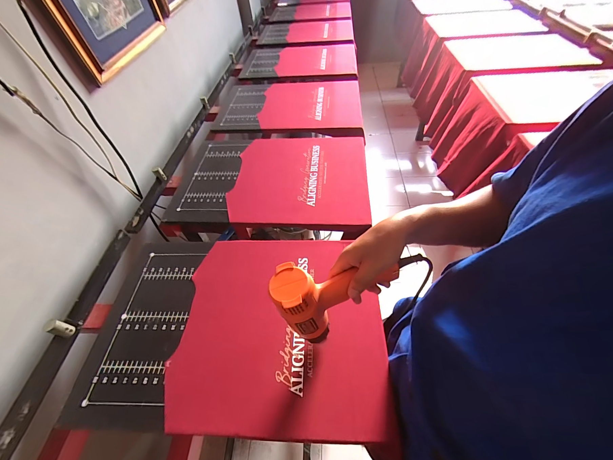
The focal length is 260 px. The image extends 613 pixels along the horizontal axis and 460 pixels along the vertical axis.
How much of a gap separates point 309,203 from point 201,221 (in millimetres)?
318

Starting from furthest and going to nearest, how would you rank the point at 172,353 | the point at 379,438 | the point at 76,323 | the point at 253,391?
1. the point at 76,323
2. the point at 172,353
3. the point at 253,391
4. the point at 379,438

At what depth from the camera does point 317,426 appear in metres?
0.436

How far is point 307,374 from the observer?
0.486m

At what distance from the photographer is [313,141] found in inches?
37.75

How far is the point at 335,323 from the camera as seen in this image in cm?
52.9

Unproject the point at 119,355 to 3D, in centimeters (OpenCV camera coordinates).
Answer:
(-38.1, 25.6, 52.9)

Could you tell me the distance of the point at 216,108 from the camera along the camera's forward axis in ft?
4.015

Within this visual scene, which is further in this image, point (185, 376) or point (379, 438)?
point (185, 376)

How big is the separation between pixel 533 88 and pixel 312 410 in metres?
1.611

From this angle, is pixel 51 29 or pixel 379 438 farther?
pixel 51 29

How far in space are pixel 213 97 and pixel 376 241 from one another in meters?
1.230

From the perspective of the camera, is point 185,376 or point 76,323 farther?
point 76,323

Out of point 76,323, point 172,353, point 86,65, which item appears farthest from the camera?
point 86,65

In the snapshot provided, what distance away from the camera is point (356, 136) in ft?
3.283

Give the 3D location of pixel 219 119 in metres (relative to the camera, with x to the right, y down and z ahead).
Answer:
(-0.413, -0.524, 1.234)

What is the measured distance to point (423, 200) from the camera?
2.191 meters

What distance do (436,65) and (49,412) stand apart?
230.7 cm

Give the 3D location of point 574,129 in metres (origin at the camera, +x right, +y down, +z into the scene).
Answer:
(0.249, -0.093, 0.241)

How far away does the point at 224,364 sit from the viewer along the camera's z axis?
1.653 ft

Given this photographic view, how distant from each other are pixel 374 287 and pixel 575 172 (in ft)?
0.809

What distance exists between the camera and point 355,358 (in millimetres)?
497
